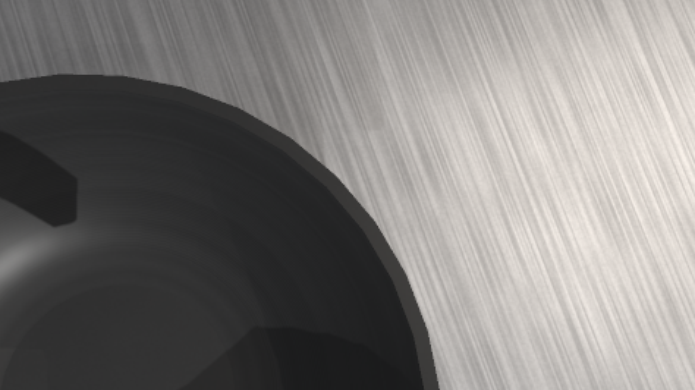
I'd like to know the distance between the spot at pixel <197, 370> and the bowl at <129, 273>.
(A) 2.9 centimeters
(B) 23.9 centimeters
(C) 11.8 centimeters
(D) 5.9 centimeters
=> (A) 2.9 centimeters
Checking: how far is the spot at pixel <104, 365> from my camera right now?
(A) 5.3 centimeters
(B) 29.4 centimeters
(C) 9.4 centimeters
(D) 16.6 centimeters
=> (D) 16.6 centimeters
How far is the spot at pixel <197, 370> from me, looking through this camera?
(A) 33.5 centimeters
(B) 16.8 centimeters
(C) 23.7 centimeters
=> (B) 16.8 centimeters
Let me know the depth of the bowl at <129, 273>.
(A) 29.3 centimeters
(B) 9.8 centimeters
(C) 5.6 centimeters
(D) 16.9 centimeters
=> (D) 16.9 centimeters
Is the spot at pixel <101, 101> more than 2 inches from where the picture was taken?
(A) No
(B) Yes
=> (B) Yes
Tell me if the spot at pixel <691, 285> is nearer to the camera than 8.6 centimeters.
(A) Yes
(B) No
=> (B) No
